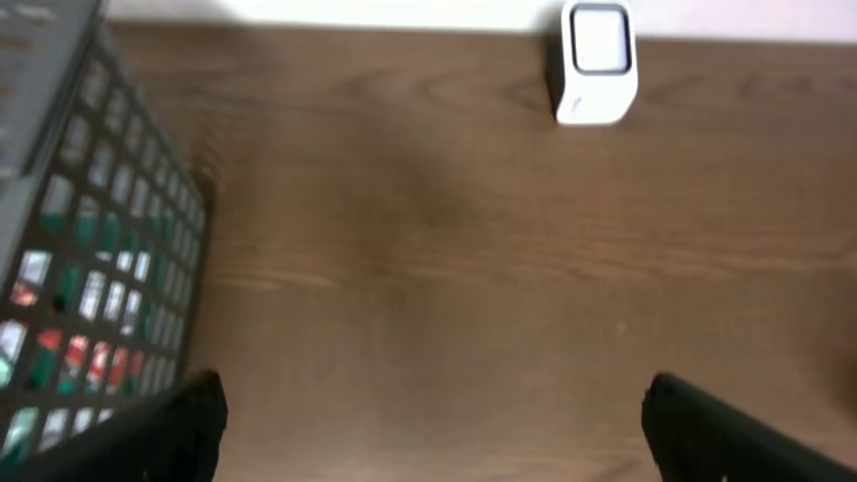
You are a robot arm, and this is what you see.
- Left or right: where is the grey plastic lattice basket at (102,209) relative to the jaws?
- left
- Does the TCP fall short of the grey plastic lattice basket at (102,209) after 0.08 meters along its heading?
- yes
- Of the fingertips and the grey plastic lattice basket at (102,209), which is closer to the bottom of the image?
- the fingertips
